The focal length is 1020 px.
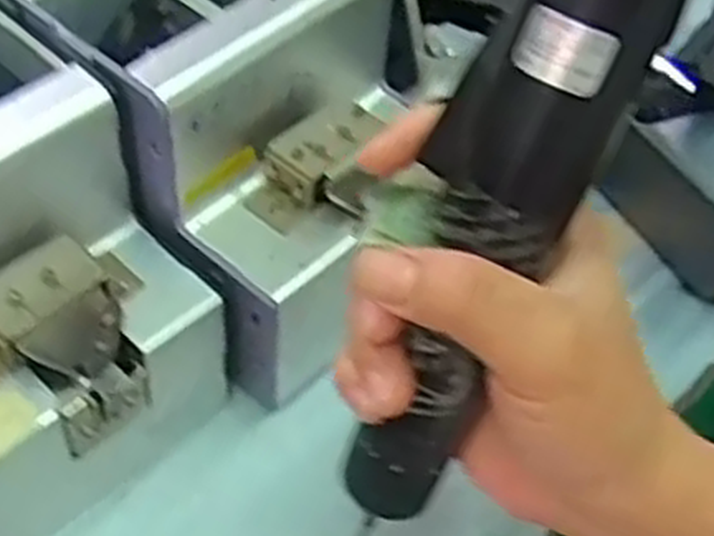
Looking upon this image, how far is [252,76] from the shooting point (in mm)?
387

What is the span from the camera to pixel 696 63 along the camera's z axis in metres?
0.542

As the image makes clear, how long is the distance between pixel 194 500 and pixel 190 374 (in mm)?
57

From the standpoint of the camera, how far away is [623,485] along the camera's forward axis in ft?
0.989

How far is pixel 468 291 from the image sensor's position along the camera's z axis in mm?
275

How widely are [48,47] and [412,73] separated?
0.227 m

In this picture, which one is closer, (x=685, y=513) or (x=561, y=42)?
(x=561, y=42)

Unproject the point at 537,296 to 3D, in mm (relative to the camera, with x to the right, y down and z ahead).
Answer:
(49, 8, 283)

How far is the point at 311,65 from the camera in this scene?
1.496ft

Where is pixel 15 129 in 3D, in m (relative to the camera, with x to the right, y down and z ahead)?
(-0.119, -0.048, 0.347)

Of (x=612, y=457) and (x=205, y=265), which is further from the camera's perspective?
(x=205, y=265)

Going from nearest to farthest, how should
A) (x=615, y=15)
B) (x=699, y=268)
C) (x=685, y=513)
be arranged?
(x=615, y=15)
(x=685, y=513)
(x=699, y=268)

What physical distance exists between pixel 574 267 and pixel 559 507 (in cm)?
7.4

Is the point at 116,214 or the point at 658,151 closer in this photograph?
the point at 116,214

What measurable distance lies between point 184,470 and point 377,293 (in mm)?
181

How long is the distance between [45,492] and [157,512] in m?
0.050

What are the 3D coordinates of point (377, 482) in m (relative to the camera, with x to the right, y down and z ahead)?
(0.006, 0.071, 0.337)

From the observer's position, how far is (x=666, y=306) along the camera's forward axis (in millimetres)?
501

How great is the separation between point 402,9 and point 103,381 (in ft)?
0.869

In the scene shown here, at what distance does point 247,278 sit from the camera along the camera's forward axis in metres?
0.393

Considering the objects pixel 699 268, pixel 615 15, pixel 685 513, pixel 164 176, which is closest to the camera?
pixel 615 15

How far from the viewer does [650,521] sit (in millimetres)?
309

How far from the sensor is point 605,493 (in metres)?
0.306
